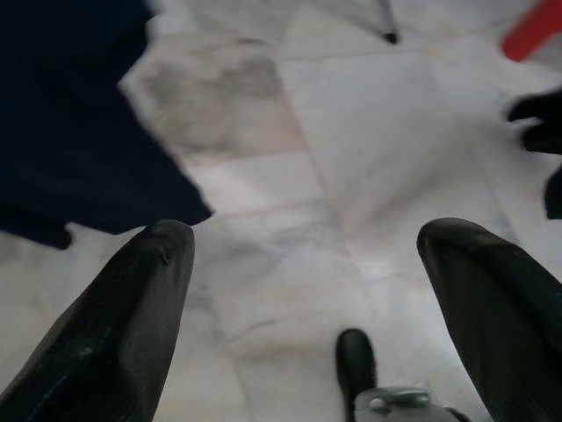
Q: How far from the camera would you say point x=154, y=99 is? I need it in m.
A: Approximately 0.805 m.
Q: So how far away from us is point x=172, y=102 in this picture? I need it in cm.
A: About 80.2 cm from the camera.
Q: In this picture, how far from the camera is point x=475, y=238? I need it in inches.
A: I'd estimate 3.1 in.
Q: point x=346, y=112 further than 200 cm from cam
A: No
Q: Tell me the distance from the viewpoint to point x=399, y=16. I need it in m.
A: Estimated at 0.838 m.
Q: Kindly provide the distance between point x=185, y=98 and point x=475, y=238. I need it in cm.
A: Just about 81.3 cm.
